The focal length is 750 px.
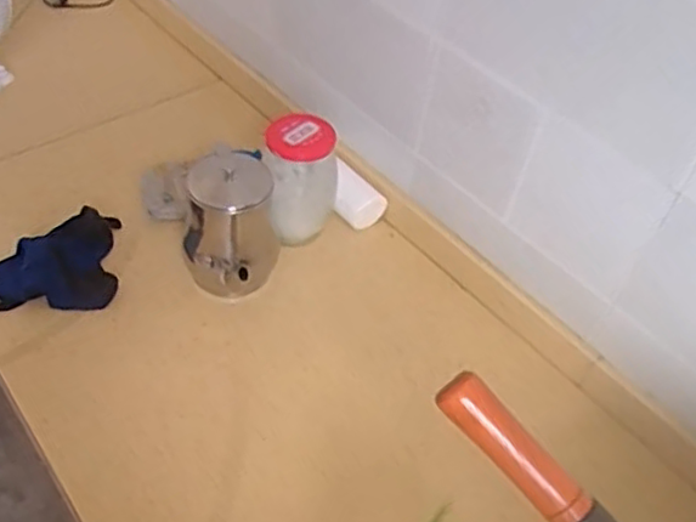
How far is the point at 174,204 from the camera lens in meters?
1.090

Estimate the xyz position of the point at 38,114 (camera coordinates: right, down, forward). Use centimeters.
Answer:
(-58.1, -27.6, 136.4)

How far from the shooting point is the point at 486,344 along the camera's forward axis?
954mm

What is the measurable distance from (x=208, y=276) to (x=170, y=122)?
49.2cm

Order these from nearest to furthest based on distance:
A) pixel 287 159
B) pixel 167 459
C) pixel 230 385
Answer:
pixel 167 459 → pixel 230 385 → pixel 287 159

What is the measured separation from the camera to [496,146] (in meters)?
0.893

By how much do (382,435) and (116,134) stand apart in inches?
30.25

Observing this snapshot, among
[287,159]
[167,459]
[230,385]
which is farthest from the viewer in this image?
[287,159]

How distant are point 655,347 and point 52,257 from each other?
29.17 inches

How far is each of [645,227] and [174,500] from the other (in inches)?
21.26

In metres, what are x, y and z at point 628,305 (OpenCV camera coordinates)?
(0.288, 0.049, 0.830)

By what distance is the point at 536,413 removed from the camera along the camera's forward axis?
881 millimetres

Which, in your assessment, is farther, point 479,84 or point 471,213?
point 471,213

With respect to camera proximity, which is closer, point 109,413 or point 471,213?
point 109,413

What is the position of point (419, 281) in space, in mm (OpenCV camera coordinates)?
(93, 29, 1036)

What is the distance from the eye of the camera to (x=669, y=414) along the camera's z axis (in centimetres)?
83.8

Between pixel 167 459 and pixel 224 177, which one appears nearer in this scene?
pixel 167 459

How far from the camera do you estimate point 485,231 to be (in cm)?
97.7

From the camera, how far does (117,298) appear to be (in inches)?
37.72

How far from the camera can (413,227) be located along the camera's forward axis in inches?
41.90

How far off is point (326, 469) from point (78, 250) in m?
0.471

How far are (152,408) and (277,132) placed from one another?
0.387m

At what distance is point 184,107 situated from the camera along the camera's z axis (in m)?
1.360
